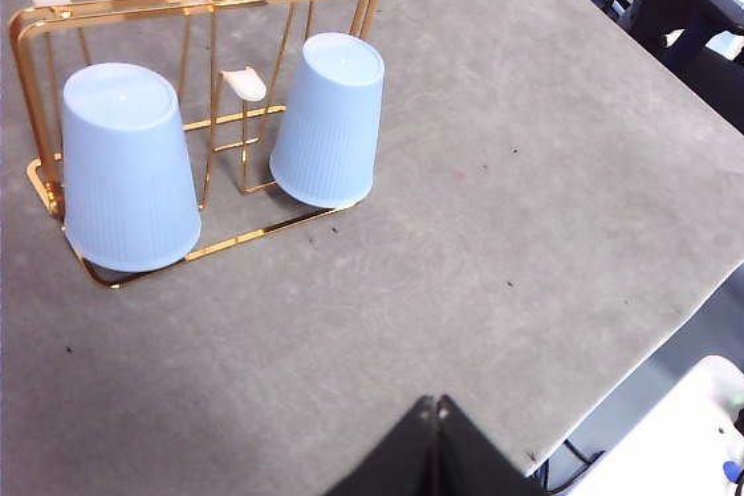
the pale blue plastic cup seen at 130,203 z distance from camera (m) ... 0.351
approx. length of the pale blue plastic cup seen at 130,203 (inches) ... 5.0
